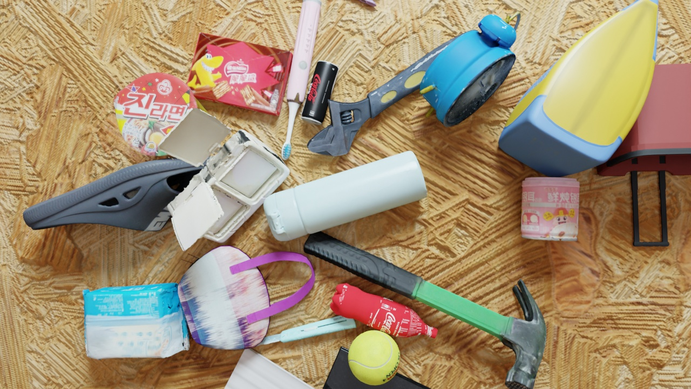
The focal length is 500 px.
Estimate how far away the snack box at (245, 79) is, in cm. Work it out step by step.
Edges: (192, 63), (287, 83)
Physical span ~ 13.5 cm
Span in the image = sqrt((287 - 192)**2 + (83 - 63)**2) = 97 px
Depth = focal length * physical span / span in the image = 500 * 13.5 / 97 = 69.6 cm
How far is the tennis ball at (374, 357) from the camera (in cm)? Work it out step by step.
Edges: (374, 330), (374, 385)
Physical span ~ 6.9 cm
Span in the image = 385 - 330 = 55 px
Depth = focal length * physical span / span in the image = 500 * 6.9 / 55 = 62.7 cm
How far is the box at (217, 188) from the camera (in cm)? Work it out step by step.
Edges: (272, 151), (181, 248)
Physical span ~ 16.0 cm
Span in the image = sqrt((272 - 181)**2 + (248 - 151)**2) = 133 px
Depth = focal length * physical span / span in the image = 500 * 16.0 / 133 = 60.2 cm
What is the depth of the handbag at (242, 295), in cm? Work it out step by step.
Edges: (177, 288), (311, 288)
Physical span ~ 17.8 cm
Span in the image = 311 - 177 = 134 px
Depth = focal length * physical span / span in the image = 500 * 17.8 / 134 = 66.4 cm
